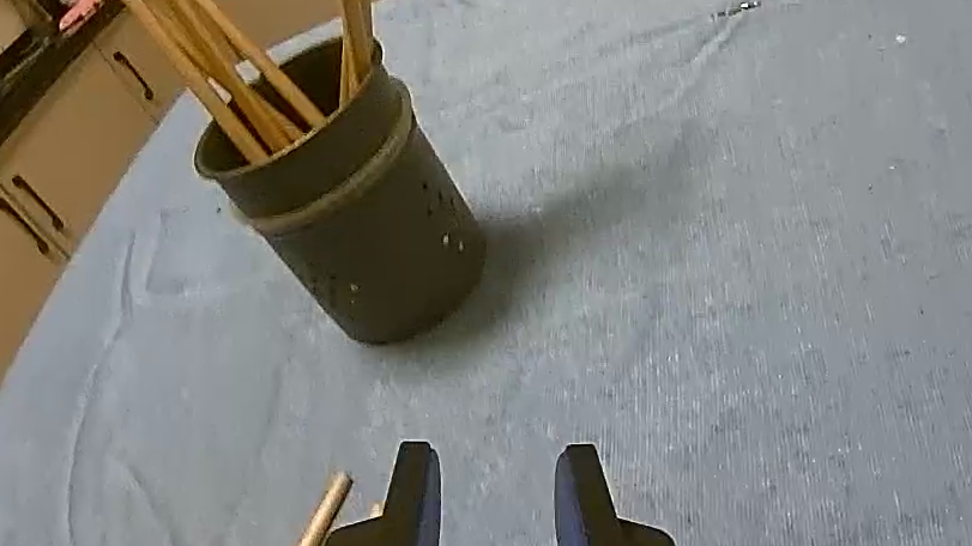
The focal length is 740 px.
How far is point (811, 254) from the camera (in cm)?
23.3
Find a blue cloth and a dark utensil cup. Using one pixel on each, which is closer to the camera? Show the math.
Blue cloth: at (906, 297), depth ≈ 20.5 cm
Dark utensil cup: at (360, 206), depth ≈ 25.0 cm
Comparison: 20.5 < 25.0
Answer: blue cloth
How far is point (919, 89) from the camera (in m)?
0.258
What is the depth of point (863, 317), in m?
0.208
